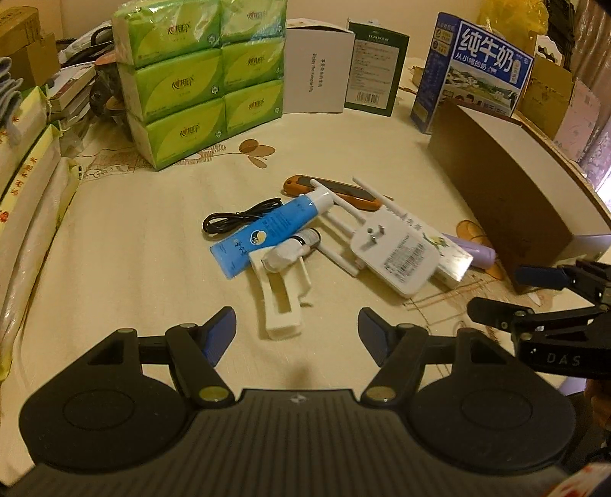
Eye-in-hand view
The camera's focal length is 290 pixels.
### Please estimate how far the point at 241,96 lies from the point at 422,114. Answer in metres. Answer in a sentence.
Measured point to point, the point at 241,96 and the point at 422,114 are 0.392 m apart.

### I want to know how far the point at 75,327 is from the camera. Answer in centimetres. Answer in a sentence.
Relative to the camera, the point at 75,327 sits at a depth of 21.8 cm.

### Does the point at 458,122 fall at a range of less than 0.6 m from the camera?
Yes.

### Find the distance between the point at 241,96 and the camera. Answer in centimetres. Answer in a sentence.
The point at 241,96 lies at roughly 41.5 cm from the camera.

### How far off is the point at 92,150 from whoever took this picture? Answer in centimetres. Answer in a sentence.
From the lens, the point at 92,150 is about 41.5 cm away.

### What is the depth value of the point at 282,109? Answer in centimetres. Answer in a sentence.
In camera coordinates, the point at 282,109 has a depth of 50.1 cm.

